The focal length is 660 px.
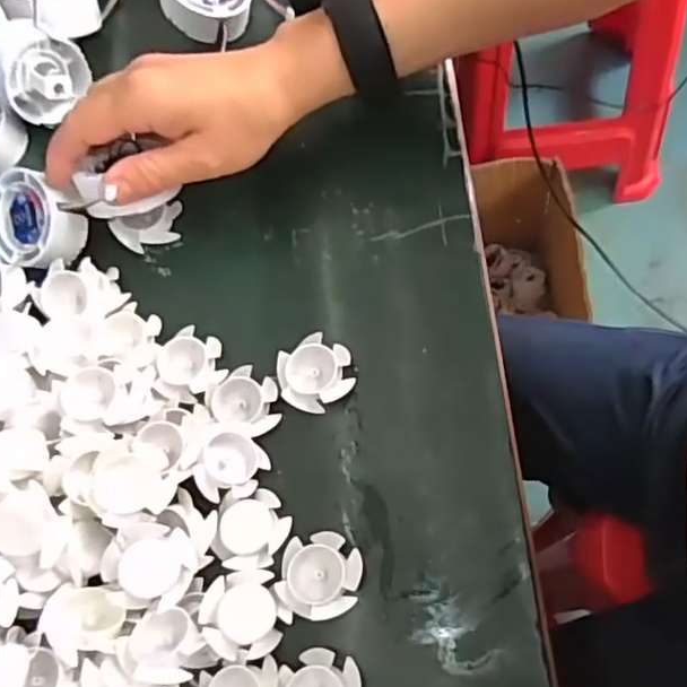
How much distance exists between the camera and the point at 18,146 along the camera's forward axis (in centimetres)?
46.3

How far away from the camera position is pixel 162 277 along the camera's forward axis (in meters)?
0.413

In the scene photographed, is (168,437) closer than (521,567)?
No

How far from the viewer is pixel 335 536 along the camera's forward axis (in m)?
0.319

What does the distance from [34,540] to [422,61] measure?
312 mm

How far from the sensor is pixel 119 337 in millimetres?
389

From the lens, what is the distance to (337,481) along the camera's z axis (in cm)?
34.2

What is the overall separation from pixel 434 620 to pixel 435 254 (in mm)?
200

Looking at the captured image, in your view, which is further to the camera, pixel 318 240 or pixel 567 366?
pixel 567 366

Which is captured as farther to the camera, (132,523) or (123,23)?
(123,23)

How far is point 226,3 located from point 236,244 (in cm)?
15.5

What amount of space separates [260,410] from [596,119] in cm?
89.1

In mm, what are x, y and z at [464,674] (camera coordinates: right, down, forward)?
(58, 158, 296)

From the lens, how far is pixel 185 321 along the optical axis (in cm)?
39.4

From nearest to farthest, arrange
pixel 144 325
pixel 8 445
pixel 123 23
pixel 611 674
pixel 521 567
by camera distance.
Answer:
pixel 521 567
pixel 8 445
pixel 144 325
pixel 611 674
pixel 123 23

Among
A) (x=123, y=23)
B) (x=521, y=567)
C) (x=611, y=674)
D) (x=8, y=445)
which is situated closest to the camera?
(x=521, y=567)

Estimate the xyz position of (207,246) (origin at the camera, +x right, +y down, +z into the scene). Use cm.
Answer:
(-8.1, -5.7, 42.2)

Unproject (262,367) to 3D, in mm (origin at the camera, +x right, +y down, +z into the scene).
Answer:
(-44, 15, 376)

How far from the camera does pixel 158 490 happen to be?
1.084ft

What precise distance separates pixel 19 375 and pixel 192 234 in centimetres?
12.7

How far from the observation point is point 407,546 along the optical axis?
323mm

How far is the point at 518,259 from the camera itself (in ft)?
3.654

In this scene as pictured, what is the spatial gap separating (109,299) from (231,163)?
10.7 centimetres
